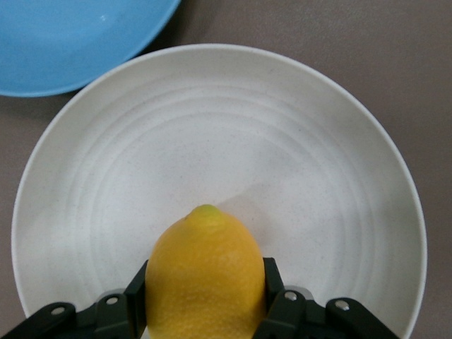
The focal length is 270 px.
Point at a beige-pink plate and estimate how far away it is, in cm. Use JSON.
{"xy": [339, 177], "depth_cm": 15.4}
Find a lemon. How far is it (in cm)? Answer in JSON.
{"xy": [205, 275], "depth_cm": 11.6}
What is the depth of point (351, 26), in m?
0.163
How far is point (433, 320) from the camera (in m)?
0.177
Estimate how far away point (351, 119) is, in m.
0.139
